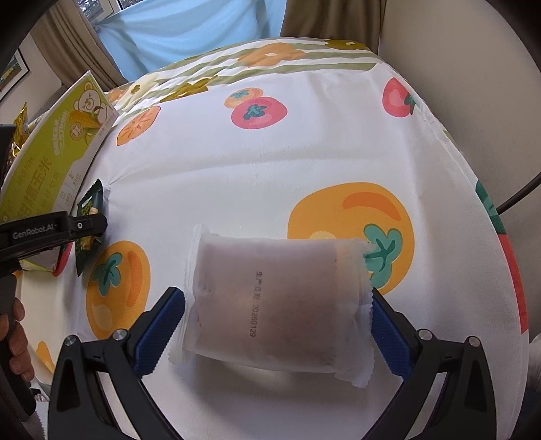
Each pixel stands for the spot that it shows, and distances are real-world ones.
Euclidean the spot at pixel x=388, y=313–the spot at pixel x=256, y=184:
12.0 cm.
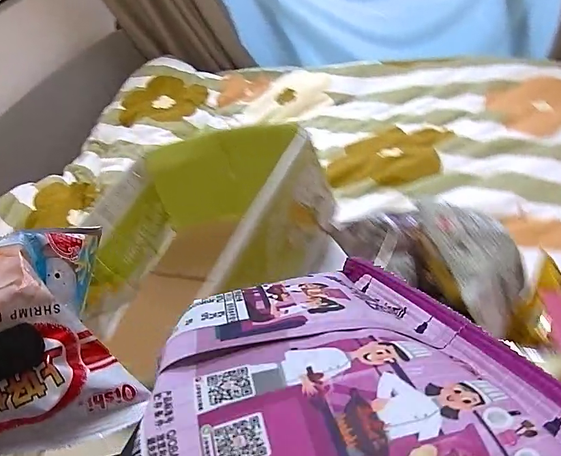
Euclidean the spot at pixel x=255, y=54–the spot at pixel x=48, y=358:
166.3 cm.
